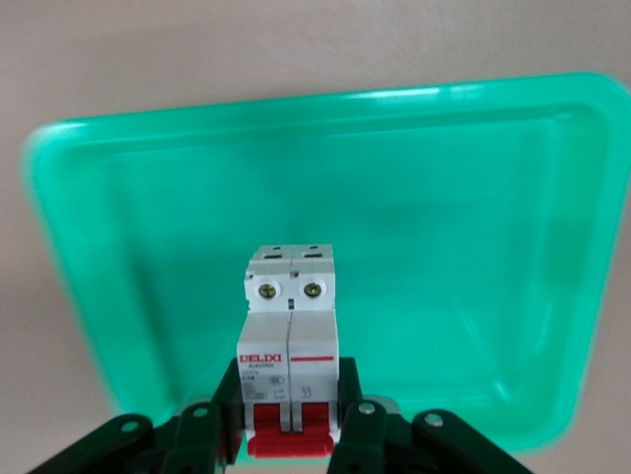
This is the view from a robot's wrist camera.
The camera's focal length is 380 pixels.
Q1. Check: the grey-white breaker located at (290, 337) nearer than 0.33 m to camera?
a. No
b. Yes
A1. b.

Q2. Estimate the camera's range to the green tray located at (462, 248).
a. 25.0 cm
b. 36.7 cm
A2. a.

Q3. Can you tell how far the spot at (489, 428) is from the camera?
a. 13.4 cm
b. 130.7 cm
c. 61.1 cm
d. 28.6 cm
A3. d.

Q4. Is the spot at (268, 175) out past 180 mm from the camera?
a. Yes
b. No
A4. a.

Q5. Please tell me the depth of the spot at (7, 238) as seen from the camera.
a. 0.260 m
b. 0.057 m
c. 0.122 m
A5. a.

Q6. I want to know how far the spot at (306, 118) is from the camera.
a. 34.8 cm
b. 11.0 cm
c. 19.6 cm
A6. c.

